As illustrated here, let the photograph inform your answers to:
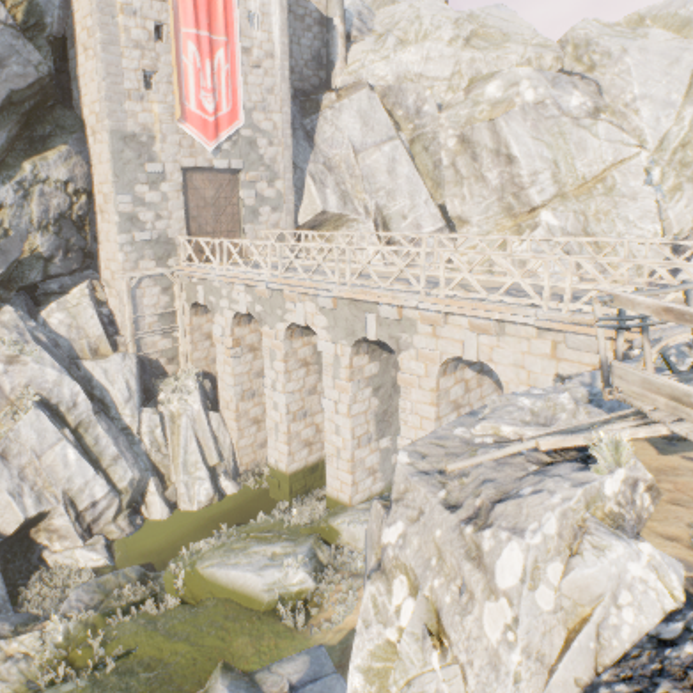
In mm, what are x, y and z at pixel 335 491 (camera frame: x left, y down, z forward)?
(437, 4597, 18630)

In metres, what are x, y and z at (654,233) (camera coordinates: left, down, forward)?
(-14.12, -5.39, 27.87)

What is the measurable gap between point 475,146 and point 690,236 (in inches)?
422

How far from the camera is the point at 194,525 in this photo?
772 inches

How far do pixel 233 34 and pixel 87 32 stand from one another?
6023 mm

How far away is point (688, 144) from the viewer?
28.9 meters

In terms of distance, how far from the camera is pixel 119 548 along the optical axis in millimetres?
18343

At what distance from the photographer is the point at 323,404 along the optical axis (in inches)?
713

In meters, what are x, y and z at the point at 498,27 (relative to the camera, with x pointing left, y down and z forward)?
(-9.10, -19.41, 34.38)

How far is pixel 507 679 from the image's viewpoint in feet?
11.1

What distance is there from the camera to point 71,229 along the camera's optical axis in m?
20.6

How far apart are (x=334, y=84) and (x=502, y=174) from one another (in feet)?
34.1

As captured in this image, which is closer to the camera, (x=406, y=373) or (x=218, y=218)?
(x=406, y=373)

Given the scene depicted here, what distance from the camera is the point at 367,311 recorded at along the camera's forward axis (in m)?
16.1

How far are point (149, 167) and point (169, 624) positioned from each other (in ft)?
51.9

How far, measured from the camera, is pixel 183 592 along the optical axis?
49.1 feet

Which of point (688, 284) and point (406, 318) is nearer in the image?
point (688, 284)

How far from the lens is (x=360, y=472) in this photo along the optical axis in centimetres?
1829

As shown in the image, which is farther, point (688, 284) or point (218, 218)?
point (218, 218)

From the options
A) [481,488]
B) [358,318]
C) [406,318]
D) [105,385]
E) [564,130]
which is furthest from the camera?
[564,130]

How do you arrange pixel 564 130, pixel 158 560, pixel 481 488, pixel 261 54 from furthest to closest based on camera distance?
1. pixel 564 130
2. pixel 261 54
3. pixel 158 560
4. pixel 481 488

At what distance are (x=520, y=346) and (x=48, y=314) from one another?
1640 cm

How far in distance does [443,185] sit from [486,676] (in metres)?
29.8
